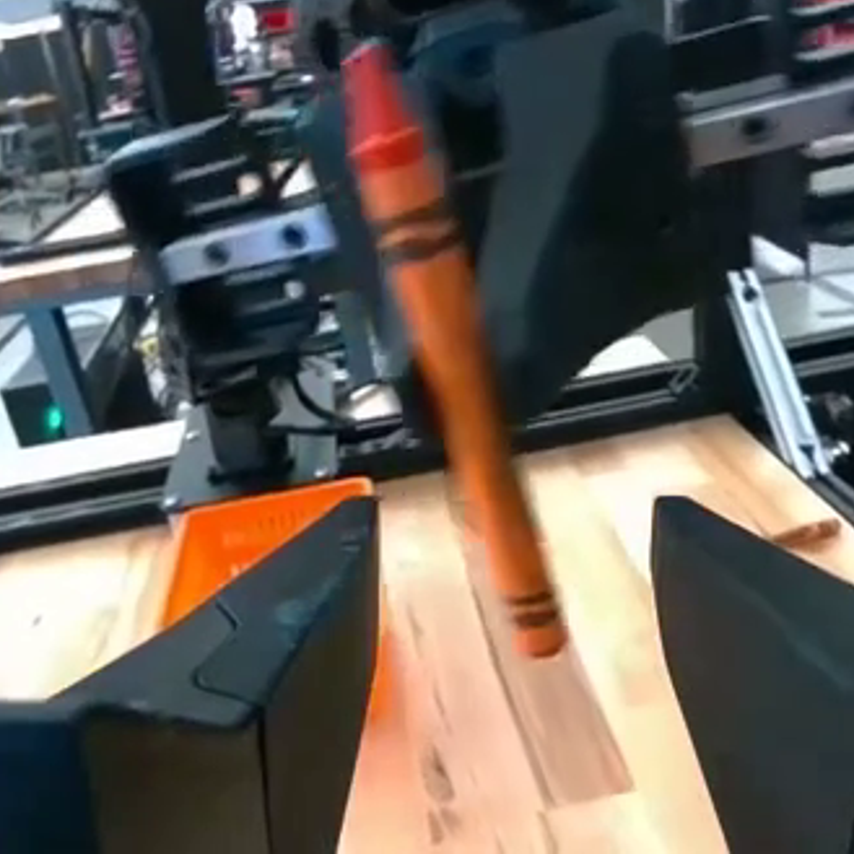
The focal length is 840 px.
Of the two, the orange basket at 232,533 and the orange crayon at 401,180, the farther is the orange basket.
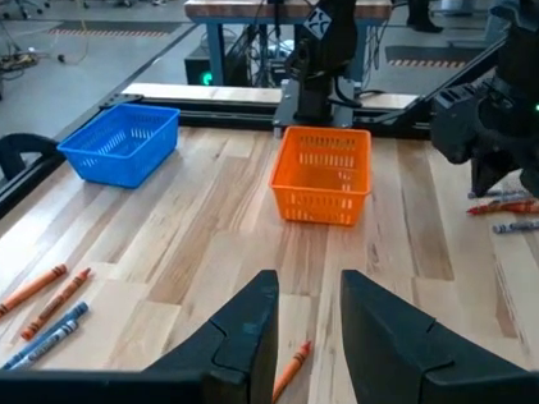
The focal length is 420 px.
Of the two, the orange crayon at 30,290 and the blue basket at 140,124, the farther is the blue basket.
